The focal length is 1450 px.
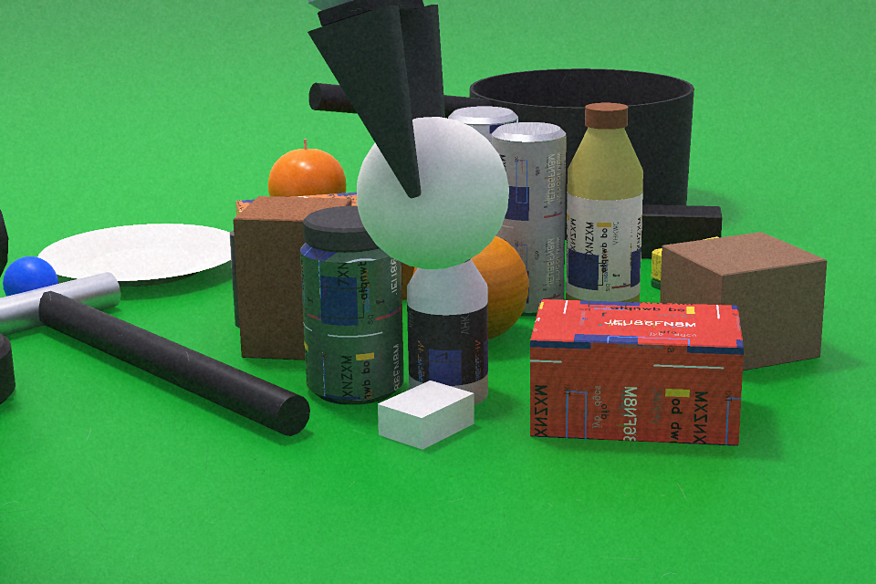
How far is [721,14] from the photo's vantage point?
2.641 meters

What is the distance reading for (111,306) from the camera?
1082mm

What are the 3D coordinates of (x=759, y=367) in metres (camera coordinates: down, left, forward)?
(0.049, -0.210, 0.949)

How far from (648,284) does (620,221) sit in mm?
118

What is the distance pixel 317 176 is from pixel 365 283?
16.59 inches

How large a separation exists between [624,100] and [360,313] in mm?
590

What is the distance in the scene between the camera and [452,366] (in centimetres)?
88.4

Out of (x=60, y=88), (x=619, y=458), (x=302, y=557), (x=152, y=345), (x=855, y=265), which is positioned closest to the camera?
(x=302, y=557)

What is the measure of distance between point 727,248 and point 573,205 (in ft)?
0.386

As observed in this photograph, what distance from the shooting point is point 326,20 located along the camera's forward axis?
22.32 inches

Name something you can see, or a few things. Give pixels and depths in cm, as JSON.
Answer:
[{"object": "box", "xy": [636, 371], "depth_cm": 82.8}]

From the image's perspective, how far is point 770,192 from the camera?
4.567 ft

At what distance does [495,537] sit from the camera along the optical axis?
2.400ft

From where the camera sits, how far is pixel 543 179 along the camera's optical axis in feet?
3.352

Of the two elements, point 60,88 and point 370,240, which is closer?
point 370,240

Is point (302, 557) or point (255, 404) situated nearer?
point (302, 557)

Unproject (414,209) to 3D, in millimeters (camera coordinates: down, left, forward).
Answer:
(-34, 10, 605)

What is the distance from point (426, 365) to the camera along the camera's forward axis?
0.888 meters
